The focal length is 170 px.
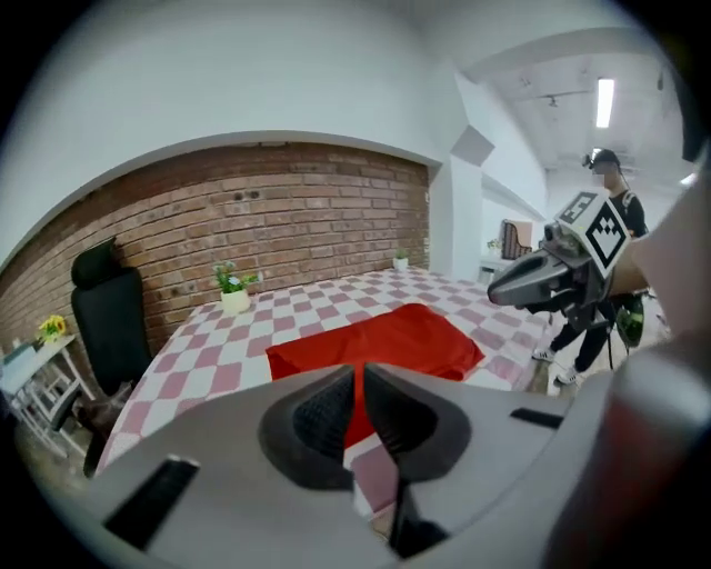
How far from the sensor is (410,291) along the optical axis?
65.1cm

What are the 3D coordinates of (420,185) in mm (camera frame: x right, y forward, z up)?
(430, 994, 665)

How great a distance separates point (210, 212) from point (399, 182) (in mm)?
1008

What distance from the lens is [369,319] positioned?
40.1 centimetres

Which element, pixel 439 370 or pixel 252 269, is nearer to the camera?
pixel 439 370

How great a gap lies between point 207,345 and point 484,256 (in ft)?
6.18

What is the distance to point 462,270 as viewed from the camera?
3.552 ft

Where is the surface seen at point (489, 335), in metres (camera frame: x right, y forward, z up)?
(0.328, 0.341, -0.127)

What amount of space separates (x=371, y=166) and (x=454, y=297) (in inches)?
31.43

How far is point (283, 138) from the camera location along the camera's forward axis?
0.53 meters

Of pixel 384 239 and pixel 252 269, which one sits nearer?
pixel 252 269

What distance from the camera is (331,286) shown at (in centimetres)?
77.2

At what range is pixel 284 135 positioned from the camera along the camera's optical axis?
51.2cm

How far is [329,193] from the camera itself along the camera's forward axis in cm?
76.2

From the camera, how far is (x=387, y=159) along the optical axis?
0.84 meters

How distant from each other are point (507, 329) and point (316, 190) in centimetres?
90.3

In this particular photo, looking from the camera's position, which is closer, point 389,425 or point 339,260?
point 389,425

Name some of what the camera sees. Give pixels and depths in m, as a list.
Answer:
- small potted plant (232, 290): 0.520 m
